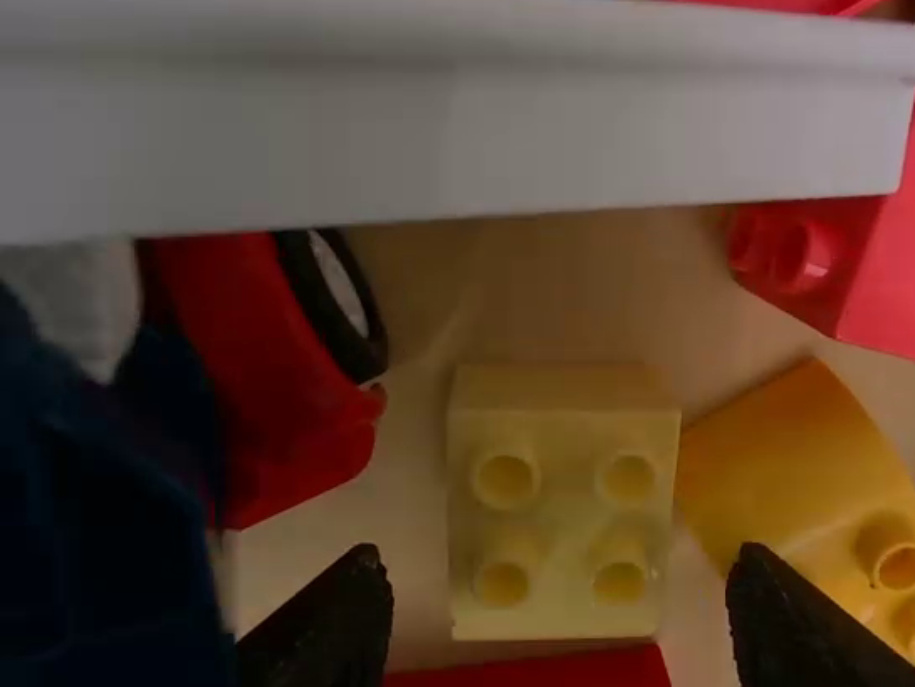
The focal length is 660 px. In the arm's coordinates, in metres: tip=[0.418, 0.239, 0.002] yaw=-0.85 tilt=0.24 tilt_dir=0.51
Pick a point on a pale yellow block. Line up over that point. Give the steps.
Pale yellow block: at (561, 506)
Where the gripper would land: (555, 581)
Error right in the image: about 0.001 m
Error up in the image: about 0.012 m
Image right, in the arm's axes = (cos(yaw), sin(yaw)) = (cos(-0.85), sin(-0.85)) = (0.660, -0.751)
Image up, in the arm's axes = (-sin(yaw), cos(yaw)) = (0.751, 0.660)
Move = error right * image right + error up * image up = 0.001 * (0.660, -0.751) + 0.012 * (0.751, 0.660) = (0.010, 0.007) m
Target = tip + move = (0.418, 0.239) + (0.010, 0.007) = (0.428, 0.246) m
Distance to move = sqrt(0.010^2 + 0.007^2) = 0.012 m
Lined up before moving (within 0.02 m)? 0.012 < 0.02, so yes
